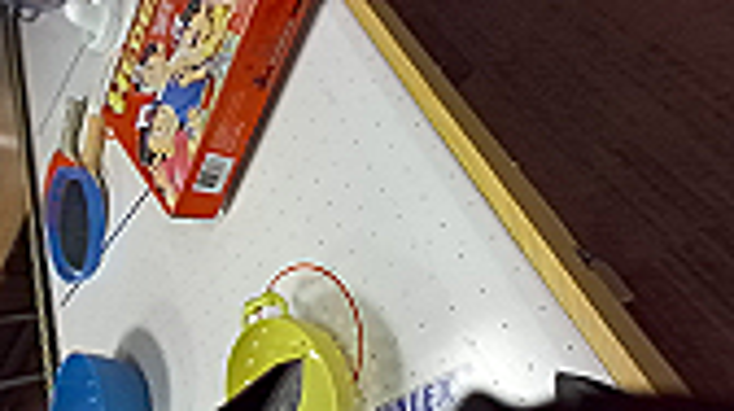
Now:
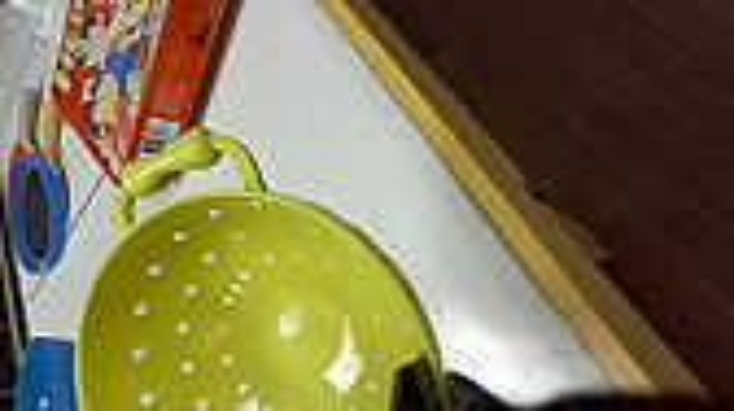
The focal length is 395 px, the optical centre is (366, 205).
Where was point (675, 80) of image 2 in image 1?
[710, 128]
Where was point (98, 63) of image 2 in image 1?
[156, 92]
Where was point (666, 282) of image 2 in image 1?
[691, 330]
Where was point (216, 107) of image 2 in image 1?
[269, 144]
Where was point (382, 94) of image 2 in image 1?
[446, 157]
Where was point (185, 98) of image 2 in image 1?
[241, 135]
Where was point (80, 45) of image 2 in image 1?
[137, 71]
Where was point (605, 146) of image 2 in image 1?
[634, 187]
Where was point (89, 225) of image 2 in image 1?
[127, 240]
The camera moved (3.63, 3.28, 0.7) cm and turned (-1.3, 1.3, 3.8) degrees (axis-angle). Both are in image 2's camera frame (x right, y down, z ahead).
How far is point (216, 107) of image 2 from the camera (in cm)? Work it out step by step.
Same point in image 1: (269, 144)
Lens distortion: small
Corrected for the turn = (269, 144) rotated by (1.3, -1.3, -3.8) degrees = (255, 141)
Shift in x = 255 - 216 = 39 px
Pixels from centre = 255 - 366 = -111 px
Depth = (focal length * move right - pixels from centre * move ahead) / shift = (395 * 3.63 - (-111) * 0.7) / 39 = (1433.85 - (-77.7)) / 39 = 1511.55 / 39 = 38.8 cm
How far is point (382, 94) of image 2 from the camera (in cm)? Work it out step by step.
Same point in image 1: (446, 157)
Lens distortion: small
Corrected for the turn = (446, 157) rotated by (1.3, -1.3, -3.8) degrees = (433, 143)
Shift in x = 433 - 382 = 51 px
Pixels from centre = 433 - 366 = 67 px
Depth = (focal length * move right - pixels from centre * move ahead) / shift = (395 * 3.63 - 67 * 0.7) / 51 = (1433.85 - 46.9) / 51 = 1386.95 / 51 = 27.2 cm
